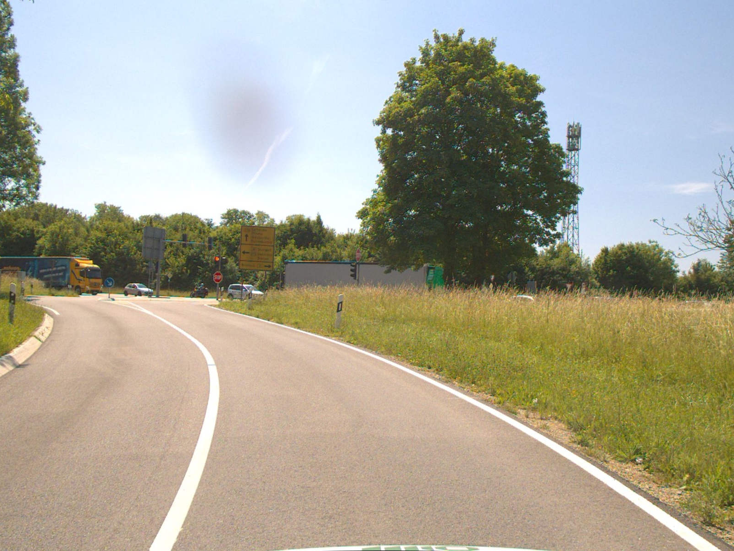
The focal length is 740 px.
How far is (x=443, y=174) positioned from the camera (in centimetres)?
3785

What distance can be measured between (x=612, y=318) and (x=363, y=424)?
855cm

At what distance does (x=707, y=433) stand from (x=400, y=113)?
3359 cm

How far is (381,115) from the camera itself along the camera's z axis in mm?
40395

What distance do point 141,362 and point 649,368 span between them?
27.6 ft

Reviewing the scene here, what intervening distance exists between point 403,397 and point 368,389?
0.74 m

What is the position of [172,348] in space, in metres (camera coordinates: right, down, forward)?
(-3.93, 1.41, 15.06)

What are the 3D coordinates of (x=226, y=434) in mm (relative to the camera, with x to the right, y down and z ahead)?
(-1344, 1447, 7120)

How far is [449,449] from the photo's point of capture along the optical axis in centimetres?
653

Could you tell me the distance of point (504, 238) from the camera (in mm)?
39859

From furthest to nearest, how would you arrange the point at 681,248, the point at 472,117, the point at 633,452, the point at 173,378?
the point at 472,117
the point at 681,248
the point at 173,378
the point at 633,452

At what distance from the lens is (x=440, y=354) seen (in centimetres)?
1308

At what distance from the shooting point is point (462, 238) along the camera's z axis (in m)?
37.5

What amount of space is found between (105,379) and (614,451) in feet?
24.4

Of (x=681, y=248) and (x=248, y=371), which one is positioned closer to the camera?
(x=248, y=371)

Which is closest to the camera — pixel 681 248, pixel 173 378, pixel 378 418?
pixel 378 418

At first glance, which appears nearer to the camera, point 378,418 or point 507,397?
point 378,418

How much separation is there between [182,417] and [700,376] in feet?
23.5

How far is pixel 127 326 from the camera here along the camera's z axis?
21.2 metres

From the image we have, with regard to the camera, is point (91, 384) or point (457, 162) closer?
point (91, 384)

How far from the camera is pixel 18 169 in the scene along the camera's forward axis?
4342 centimetres

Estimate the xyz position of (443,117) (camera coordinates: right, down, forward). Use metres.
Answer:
(3.94, -7.73, 37.95)

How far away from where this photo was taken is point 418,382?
10.6m
